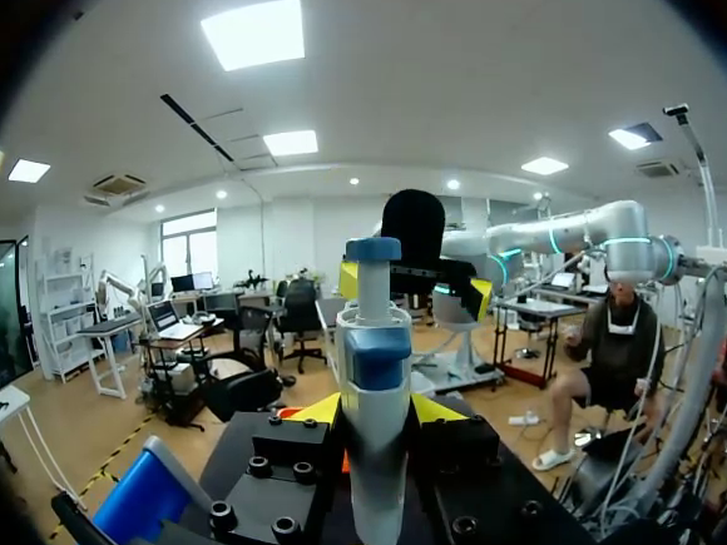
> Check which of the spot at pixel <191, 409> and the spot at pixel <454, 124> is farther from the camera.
spot at pixel <454, 124>
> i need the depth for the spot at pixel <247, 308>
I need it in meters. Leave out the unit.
1.57
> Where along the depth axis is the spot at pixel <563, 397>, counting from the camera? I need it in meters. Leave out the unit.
0.98
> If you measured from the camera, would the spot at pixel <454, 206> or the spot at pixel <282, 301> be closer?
spot at pixel <282, 301>
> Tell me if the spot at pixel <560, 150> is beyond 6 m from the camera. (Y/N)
N
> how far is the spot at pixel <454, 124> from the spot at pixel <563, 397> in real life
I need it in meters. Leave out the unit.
2.76
